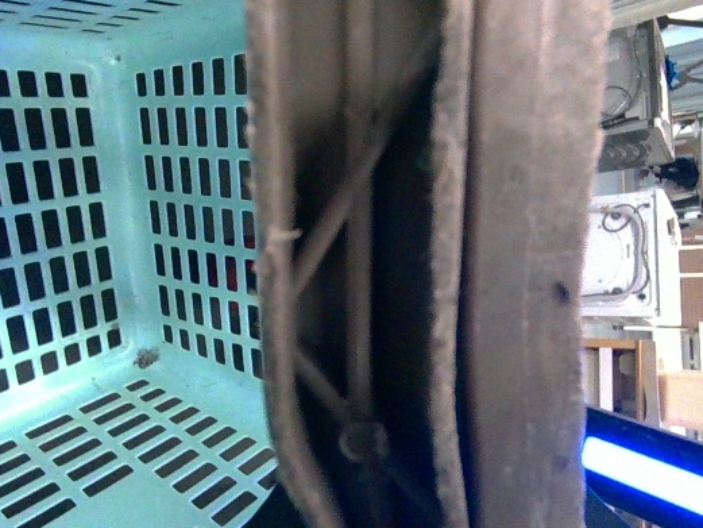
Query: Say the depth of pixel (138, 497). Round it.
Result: 10 inches
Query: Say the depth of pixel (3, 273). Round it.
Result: 12 inches
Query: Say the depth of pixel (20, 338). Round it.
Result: 12 inches
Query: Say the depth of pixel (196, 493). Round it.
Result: 10 inches
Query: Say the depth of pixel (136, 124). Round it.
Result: 13 inches
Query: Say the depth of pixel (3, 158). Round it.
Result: 11 inches
